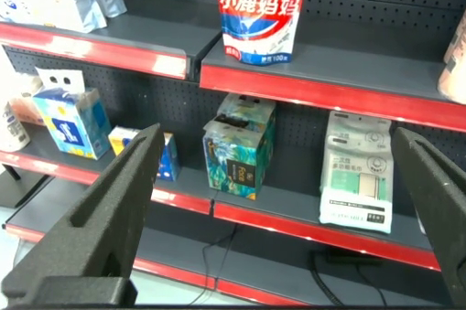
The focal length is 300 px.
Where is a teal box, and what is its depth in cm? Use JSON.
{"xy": [237, 145], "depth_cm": 67.3}
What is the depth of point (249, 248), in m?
1.051
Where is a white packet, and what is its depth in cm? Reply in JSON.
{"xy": [357, 172], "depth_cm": 76.1}
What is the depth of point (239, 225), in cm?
111.6
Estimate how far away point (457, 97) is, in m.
0.465
